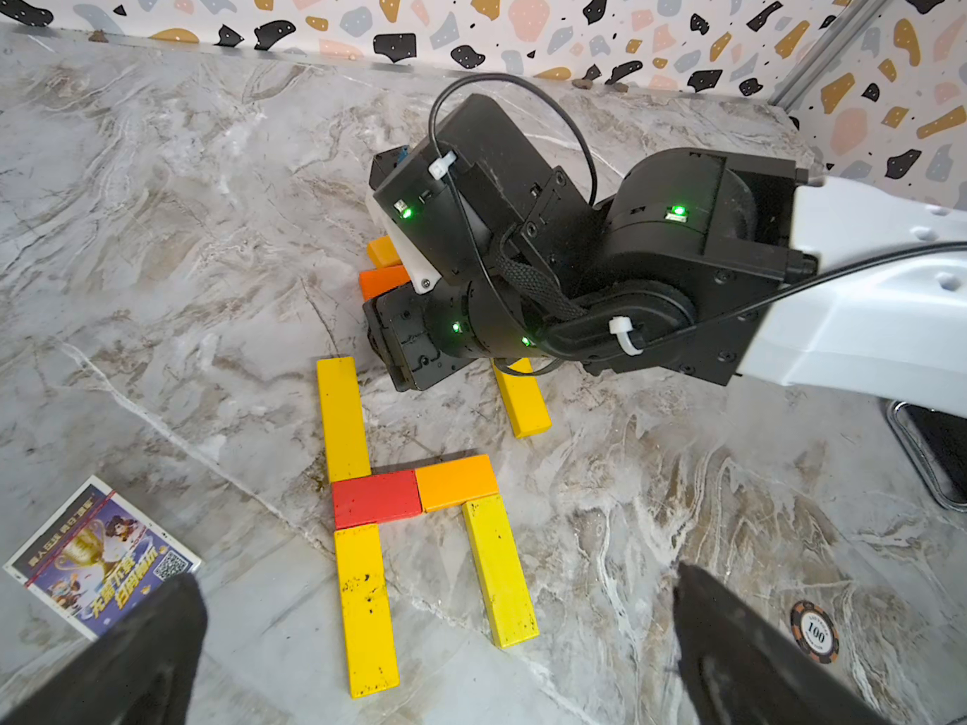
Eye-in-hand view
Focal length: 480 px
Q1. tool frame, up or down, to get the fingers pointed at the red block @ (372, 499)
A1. down

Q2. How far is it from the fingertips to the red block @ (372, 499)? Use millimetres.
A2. 251

